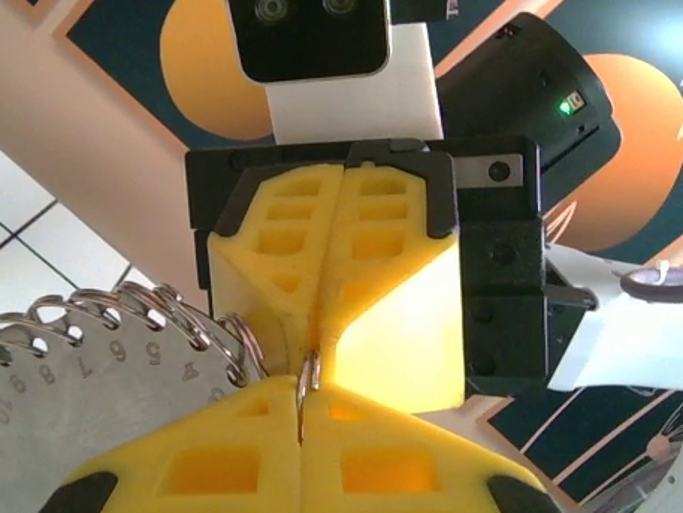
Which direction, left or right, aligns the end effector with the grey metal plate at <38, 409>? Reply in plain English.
Pretty sure it's left.
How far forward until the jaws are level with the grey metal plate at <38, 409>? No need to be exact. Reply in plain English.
Around 16 millimeters to go.
